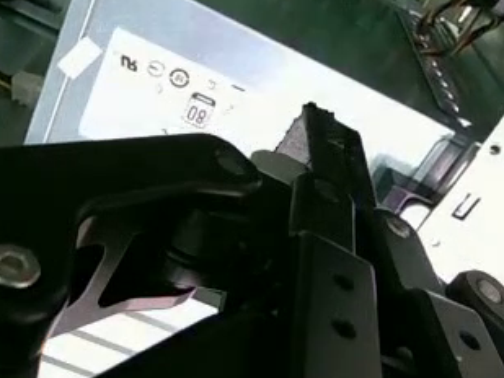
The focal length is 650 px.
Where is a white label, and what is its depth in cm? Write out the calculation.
Position in the image: (150, 92)
Edge pixels: (96, 80), (229, 137)
Size in the image = sqrt((229 - 96)**2 + (137 - 80)**2) = 145 px
Physical size ~ 4.9 cm
Distance = focal length * physical size / size in the image = 650 * 4.9 / 145 = 22.0 cm
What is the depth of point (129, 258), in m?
0.106
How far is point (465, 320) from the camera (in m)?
0.097
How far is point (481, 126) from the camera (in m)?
0.234
